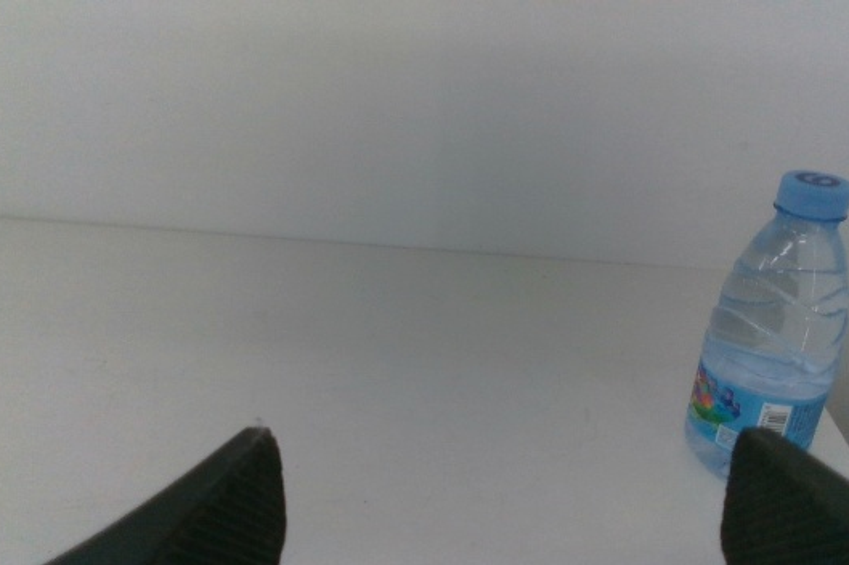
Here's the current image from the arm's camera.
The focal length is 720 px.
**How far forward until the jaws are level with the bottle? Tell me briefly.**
0.229 m or so.

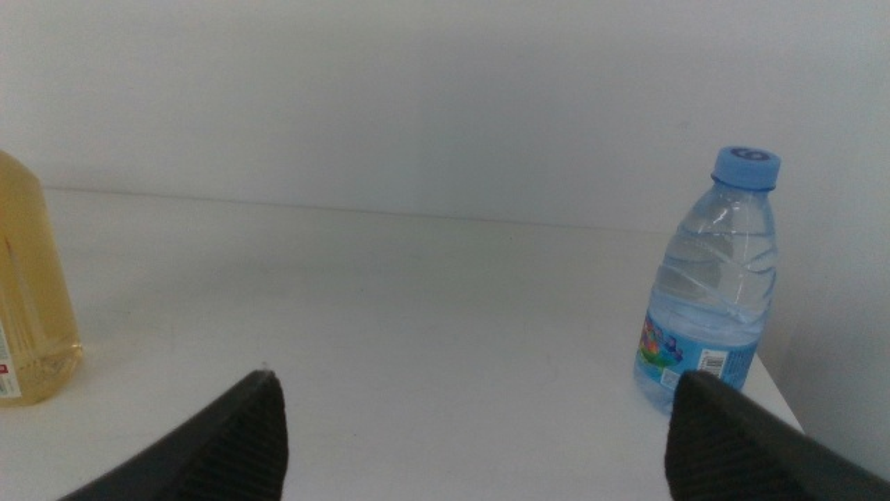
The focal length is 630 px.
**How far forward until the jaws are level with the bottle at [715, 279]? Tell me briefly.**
0.228 m or so.

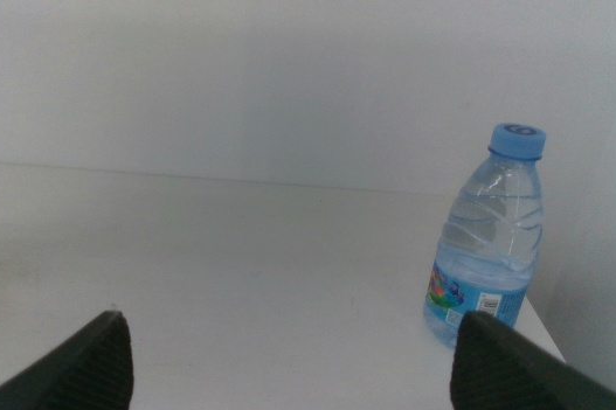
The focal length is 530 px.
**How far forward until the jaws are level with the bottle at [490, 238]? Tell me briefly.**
0.228 m or so.

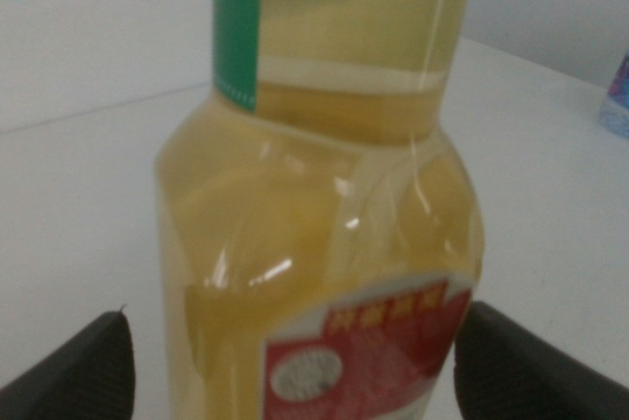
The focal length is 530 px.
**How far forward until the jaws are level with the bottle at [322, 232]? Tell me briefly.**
0.168 m or so.

